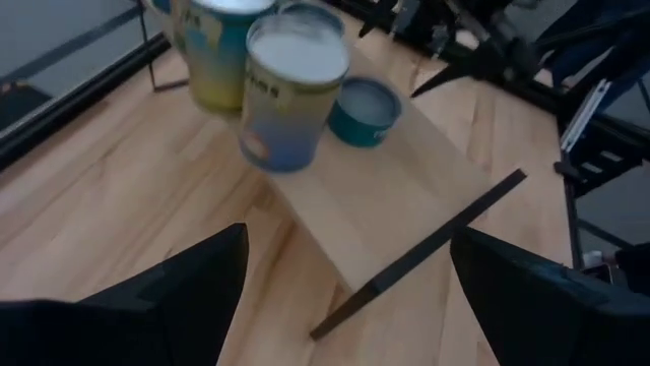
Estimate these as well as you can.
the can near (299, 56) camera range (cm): 21.0
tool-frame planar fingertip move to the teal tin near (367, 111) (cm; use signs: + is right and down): (2.7, -1.6)
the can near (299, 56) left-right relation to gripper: left
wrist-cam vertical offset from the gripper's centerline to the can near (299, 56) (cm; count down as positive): -6.2
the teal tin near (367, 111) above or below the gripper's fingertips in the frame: above
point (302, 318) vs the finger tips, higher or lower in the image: lower
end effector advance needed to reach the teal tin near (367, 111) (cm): 22.1
